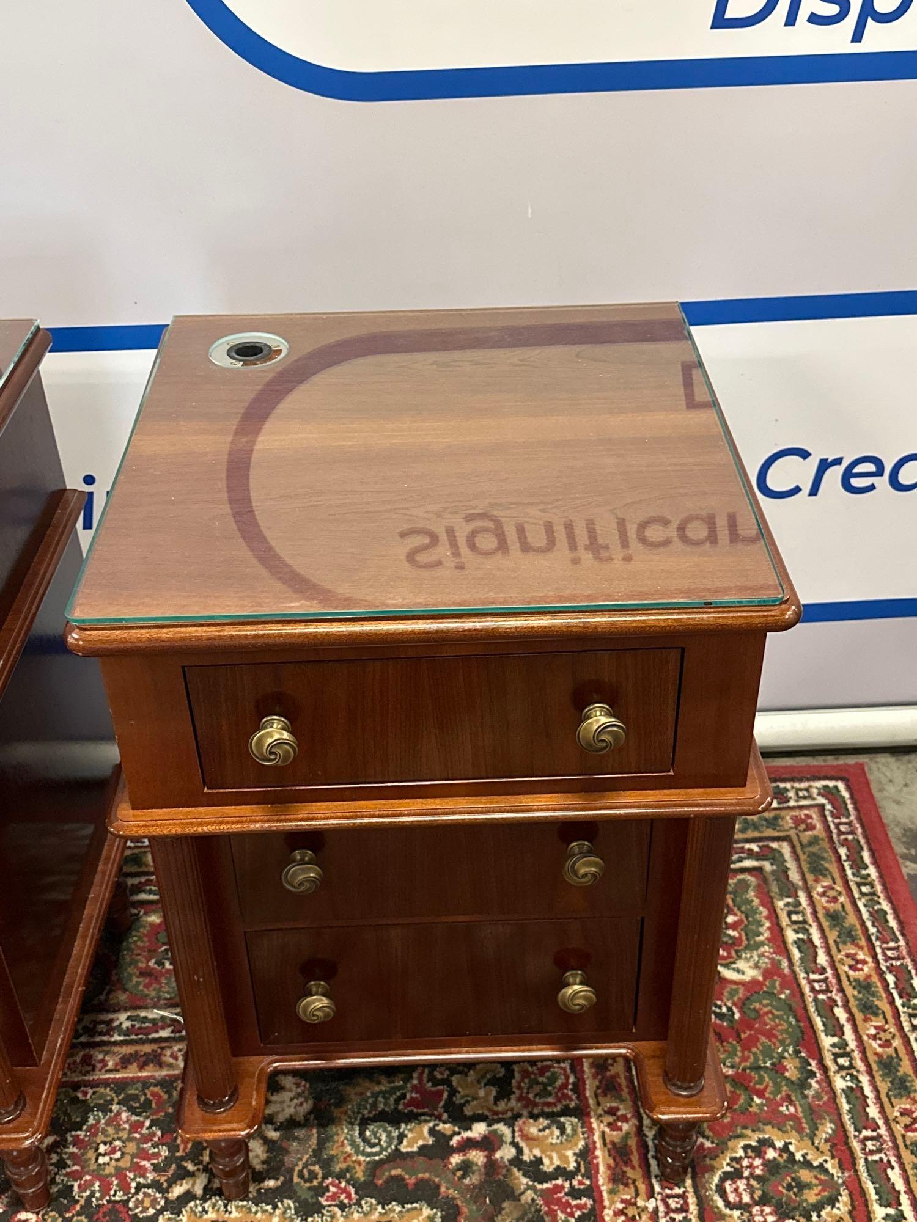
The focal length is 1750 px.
How long is it, the middle drawer at [444, 871] (feet)?
=> 1.2
Tell me how long the drawer front panel at [435, 718] is, end to end. I need it in feet.
=> 1.3
How far is the drawer front panel at [435, 718] away from the middle drawer at [444, 871] (feet)?
=> 0.7
